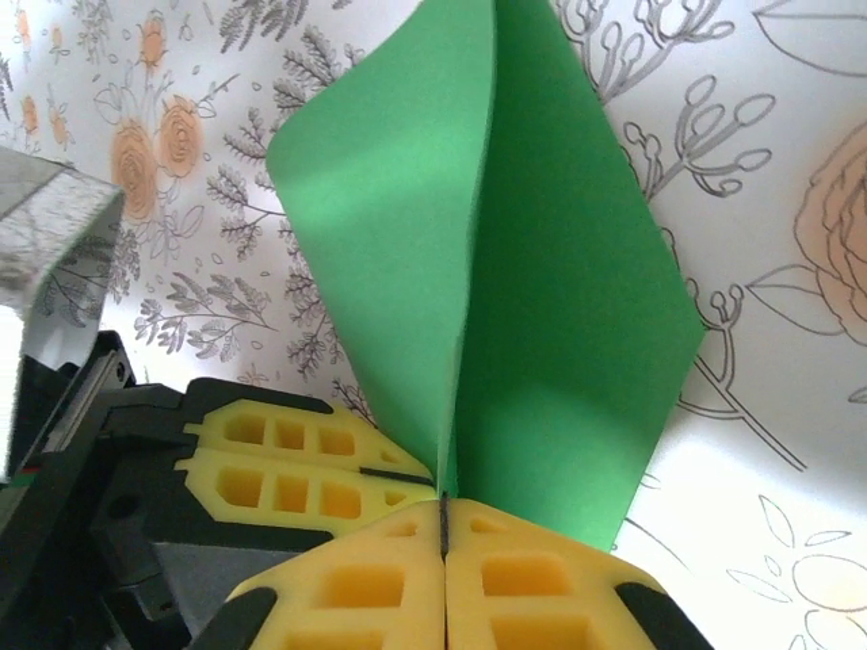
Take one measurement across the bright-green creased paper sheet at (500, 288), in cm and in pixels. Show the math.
Actual size: about 13.1 cm
Endpoints: (386, 42), (615, 534)
Apparent size = sqrt((615 - 386)^2 + (534 - 42)^2) = 543 px
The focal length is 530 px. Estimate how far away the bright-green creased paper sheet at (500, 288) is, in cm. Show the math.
Distance from the camera = focal length * actual size / apparent size = 530 * 13.1 / 543 = 12.8 cm
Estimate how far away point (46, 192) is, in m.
0.08
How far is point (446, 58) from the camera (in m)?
0.12
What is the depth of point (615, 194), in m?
0.10
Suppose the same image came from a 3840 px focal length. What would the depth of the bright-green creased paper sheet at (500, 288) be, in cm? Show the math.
Distance from the camera = focal length * actual size / apparent size = 3840 * 13.1 / 543 = 92.6 cm
